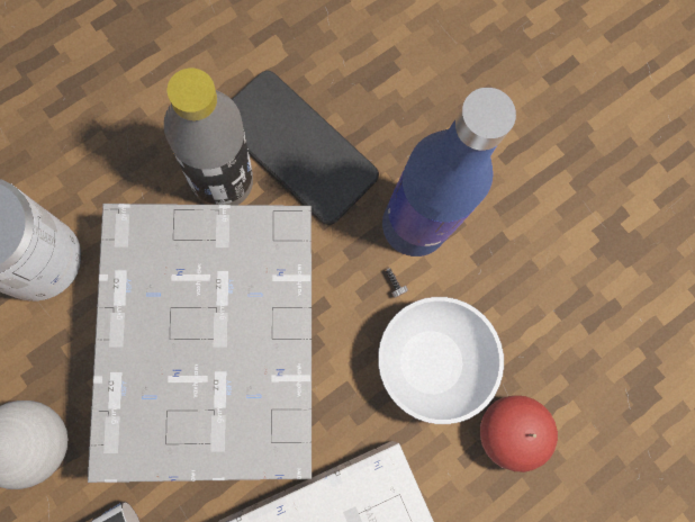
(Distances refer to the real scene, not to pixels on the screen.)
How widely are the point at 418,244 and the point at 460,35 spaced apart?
0.23 meters

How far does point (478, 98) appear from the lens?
1.194 feet

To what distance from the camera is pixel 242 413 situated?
0.48 metres

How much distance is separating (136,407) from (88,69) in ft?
1.04

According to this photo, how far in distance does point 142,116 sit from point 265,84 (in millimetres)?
115

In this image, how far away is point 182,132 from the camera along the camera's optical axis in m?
0.44

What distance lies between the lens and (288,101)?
1.952 ft

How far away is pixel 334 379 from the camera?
1.815ft

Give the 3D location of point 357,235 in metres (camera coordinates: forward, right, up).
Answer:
(0.582, 0.009, 0.022)

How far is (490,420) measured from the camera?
1.692 feet

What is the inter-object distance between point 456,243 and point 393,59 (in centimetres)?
18.6

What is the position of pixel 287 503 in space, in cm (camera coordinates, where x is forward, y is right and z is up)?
(49.3, -4.6, -18.7)

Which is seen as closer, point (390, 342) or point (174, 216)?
point (174, 216)

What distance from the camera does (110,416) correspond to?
0.47m

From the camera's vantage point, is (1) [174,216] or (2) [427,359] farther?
(2) [427,359]

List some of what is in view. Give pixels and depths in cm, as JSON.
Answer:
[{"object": "phone", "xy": [303, 149], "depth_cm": 58.6}, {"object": "can", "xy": [1, 240], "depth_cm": 44.8}, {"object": "bottle", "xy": [207, 138], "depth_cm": 44.6}, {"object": "ball", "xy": [19, 444], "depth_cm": 46.3}]

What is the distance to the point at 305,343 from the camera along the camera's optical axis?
1.628ft
